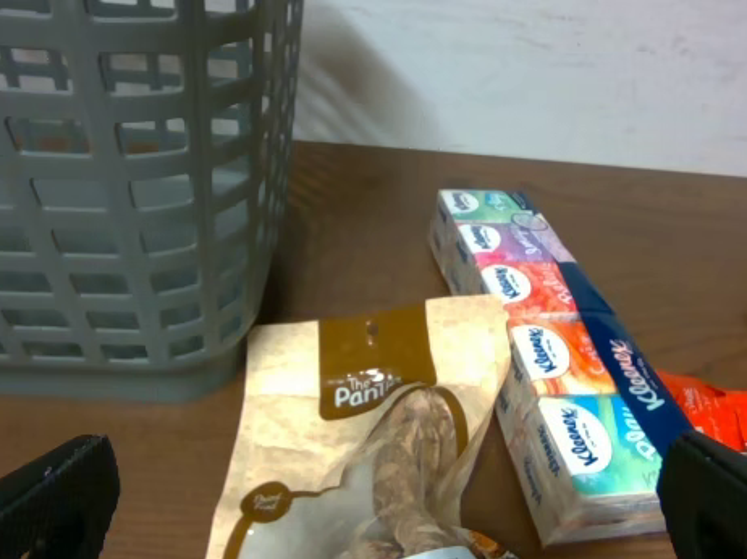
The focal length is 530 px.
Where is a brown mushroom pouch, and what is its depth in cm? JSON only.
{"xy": [371, 386], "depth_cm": 30.0}
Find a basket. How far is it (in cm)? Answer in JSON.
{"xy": [84, 120], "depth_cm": 17.2}
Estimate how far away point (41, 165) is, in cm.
18.2
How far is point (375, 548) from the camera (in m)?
0.199
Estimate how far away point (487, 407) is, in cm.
26.6
